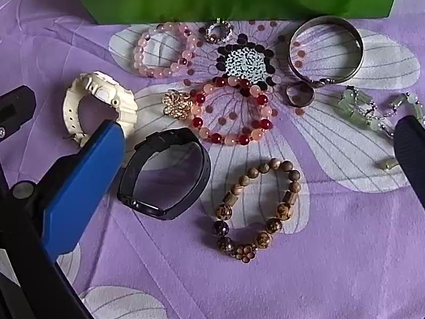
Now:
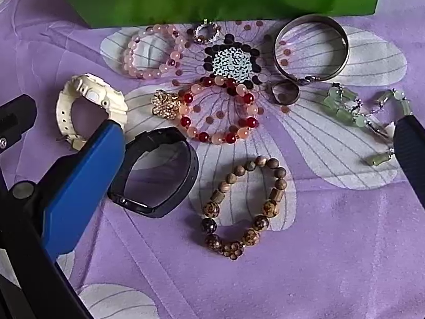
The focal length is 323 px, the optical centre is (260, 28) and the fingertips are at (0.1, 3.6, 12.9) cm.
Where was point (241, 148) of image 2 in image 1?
[255, 150]
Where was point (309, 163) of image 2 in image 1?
[322, 166]
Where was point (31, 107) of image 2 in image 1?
[30, 98]
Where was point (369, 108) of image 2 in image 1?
[383, 111]
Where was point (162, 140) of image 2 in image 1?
[173, 141]
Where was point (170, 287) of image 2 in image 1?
[180, 289]
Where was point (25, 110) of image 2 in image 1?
[24, 101]
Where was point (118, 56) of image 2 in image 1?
[128, 53]
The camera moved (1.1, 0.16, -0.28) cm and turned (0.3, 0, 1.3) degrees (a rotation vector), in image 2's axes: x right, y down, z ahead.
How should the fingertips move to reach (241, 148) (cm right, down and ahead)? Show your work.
In image 1: (255, 150)
Lens distortion: small
Without the rotation = (255, 150) rotated by (-0.3, 0, -1.3) degrees = (258, 152)
Parallax in x = 258 - 241 = 17 px
Pixels from centre = 258 - 260 = -2 px
Depth = (focal length × move right - pixels from centre × move ahead) / parallax = (323 × 1.1 - (-2) × (-0.28)) / 17 = (355.3 - 0.56) / 17 = 354.74 / 17 = 20.9 cm
Right of the camera ≈ -1.3 cm
Down from the camera ≈ 8.2 cm
Offset = (right, down, depth) - fingertips = (-1.3, 8.2, 20.9) - (0.1, 3.6, 12.9) = (-1.4, 4.6, 8.0) cm
Would the fingertips close on that exact spot? no
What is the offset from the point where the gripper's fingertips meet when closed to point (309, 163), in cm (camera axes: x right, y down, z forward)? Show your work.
In image 1: (322, 166)
Lens distortion: too large to triangulate
Depth by eye ≈ 20.5 cm
Right of the camera ≈ 3.3 cm
Down from the camera ≈ 9.3 cm
Offset = (right, down, depth) - fingertips = (3.3, 9.3, 20.5) - (0.1, 3.6, 12.9) = (3.2, 5.7, 7.6) cm
Would the fingertips close on that exact spot? no
